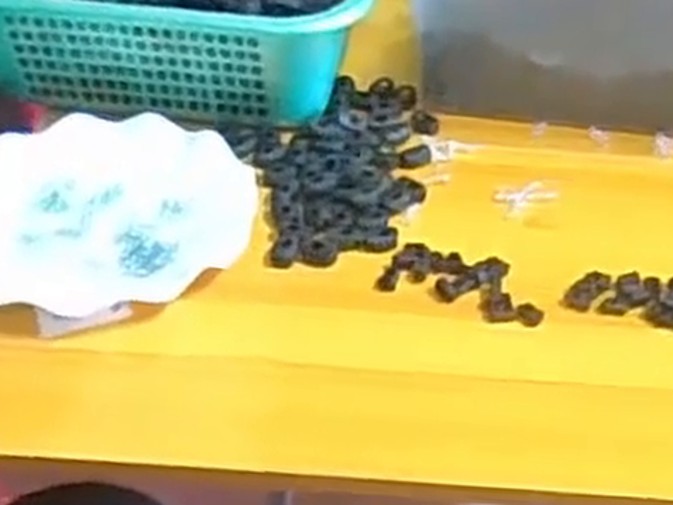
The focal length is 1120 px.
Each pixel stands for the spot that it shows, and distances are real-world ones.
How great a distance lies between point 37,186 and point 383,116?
0.23 metres

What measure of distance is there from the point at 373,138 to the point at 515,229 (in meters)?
0.13

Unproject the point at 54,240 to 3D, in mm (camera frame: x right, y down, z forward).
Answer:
(-167, -7, 690)

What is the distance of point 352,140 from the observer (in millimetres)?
768

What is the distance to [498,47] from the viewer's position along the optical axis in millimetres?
781

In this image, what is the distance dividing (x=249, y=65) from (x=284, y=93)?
3.2 cm

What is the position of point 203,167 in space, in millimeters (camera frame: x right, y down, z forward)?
(-85, -55, 738)

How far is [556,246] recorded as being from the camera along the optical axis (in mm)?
683

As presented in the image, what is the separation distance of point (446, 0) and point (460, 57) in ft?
0.14

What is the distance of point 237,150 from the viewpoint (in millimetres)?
755

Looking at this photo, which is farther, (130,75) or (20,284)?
(130,75)

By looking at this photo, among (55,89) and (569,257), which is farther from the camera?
(55,89)

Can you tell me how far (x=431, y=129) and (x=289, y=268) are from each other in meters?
0.18

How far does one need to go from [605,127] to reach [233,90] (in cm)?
26.2

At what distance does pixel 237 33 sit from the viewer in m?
0.74

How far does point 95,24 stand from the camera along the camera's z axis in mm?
758

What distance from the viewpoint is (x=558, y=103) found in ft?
2.58

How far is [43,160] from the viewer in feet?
2.40

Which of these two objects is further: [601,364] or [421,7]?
[421,7]

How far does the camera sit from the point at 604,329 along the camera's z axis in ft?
2.08

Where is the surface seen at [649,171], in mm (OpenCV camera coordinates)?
(212, -55, 746)
